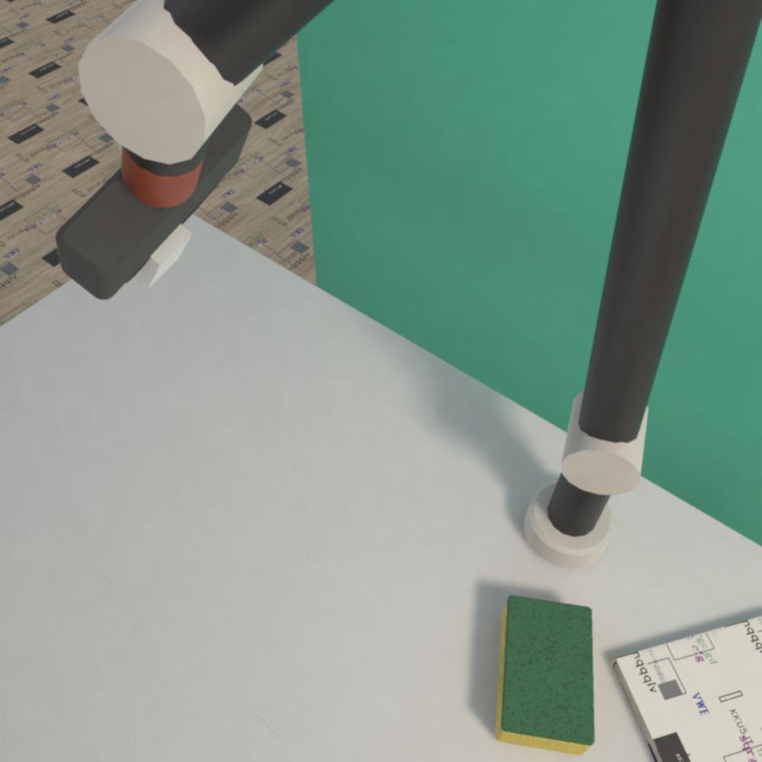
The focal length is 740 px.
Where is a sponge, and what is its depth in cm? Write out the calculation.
Pixel: (545, 676)
Edge pixels: (499, 672), (593, 677)
Apparent size = √((593 − 499)² + (677 − 672)²) = 94 px
True size ≈ 7.2 cm
Distance from the camera = focal length × true size / apparent size = 740 × 7.2 / 94 = 56.7 cm
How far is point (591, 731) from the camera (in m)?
0.55
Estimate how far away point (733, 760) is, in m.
0.56
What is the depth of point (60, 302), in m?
0.87
